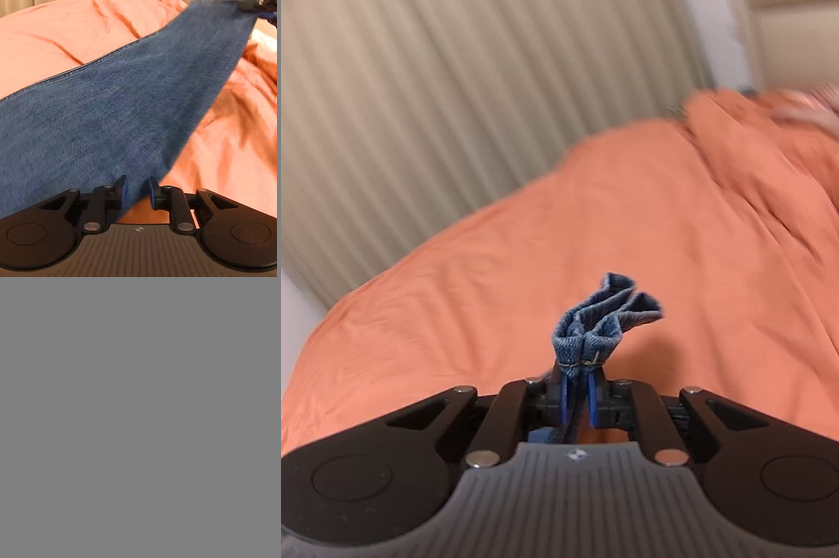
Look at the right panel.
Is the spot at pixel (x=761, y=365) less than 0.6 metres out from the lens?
Yes
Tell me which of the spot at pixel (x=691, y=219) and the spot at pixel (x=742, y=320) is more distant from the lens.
The spot at pixel (x=691, y=219)
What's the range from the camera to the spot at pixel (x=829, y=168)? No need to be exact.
0.28 metres
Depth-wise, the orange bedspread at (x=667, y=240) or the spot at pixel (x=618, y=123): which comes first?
The orange bedspread at (x=667, y=240)
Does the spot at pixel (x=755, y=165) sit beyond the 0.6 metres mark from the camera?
No
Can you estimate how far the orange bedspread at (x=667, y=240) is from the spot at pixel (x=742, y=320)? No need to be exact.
0.19 metres
